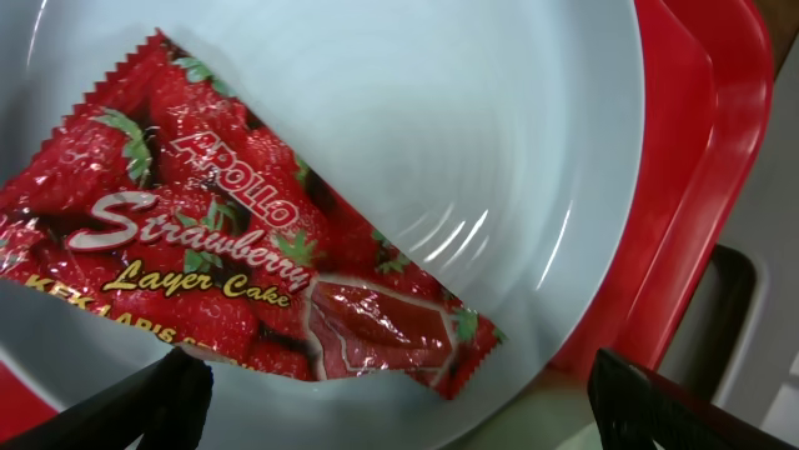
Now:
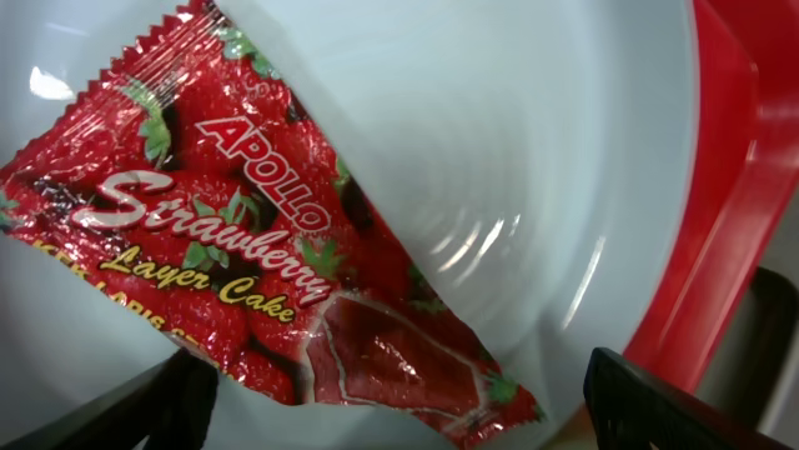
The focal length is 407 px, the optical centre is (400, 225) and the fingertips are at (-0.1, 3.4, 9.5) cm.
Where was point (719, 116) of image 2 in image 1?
[679, 107]
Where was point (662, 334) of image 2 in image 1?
[632, 306]
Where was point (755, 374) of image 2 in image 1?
[717, 341]
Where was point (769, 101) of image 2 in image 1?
[724, 93]
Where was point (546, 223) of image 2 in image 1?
[517, 204]
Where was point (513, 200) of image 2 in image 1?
[486, 183]
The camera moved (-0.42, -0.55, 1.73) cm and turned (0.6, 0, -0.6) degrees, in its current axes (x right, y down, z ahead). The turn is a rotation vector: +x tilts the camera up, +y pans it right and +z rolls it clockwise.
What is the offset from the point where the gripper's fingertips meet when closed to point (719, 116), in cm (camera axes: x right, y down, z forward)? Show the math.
Same point in image 1: (679, 107)
Lens distortion: small
Without the rotation = (679, 107) rotated by (-0.6, 0, 0.6) degrees = (679, 115)
Shift in x = 679 - 719 = -40 px
Pixels from centre = 679 - 400 = 279 px
Depth = (focal length × move right - pixels from centre × move ahead) / shift = (407 × (-0.42) - 279 × 1.73) / (-40) = (-170.94 - 482.67) / (-40) = -653.61 / (-40) = 16.3 cm
Right of the camera ≈ 13.0 cm
Down from the camera ≈ -4.5 cm
Offset = (right, down, depth) - fingertips = (13.0, -4.5, 16.3) - (-0.1, 3.4, 9.5) = (13.1, -7.9, 6.8) cm
If I closed now, would that point be between the fingertips? no
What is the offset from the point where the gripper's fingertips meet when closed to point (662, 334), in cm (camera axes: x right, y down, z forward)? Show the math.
Same point in image 1: (632, 306)
Lens distortion: small
Without the rotation = (632, 306) rotated by (-0.6, 0, 0.6) degrees = (632, 313)
Shift in x = 632 - 662 = -30 px
Pixels from centre = 632 - 400 = 232 px
Depth = (focal length × move right - pixels from centre × move ahead) / shift = (407 × (-0.42) - 232 × 1.73) / (-30) = (-170.94 - 401.36) / (-30) = -572.3 / (-30) = 19.1 cm
Right of the camera ≈ 12.5 cm
Down from the camera ≈ 5.2 cm
Offset = (right, down, depth) - fingertips = (12.5, 5.2, 19.1) - (-0.1, 3.4, 9.5) = (12.6, 1.8, 9.6) cm
If I closed now, would that point be between the fingertips? no
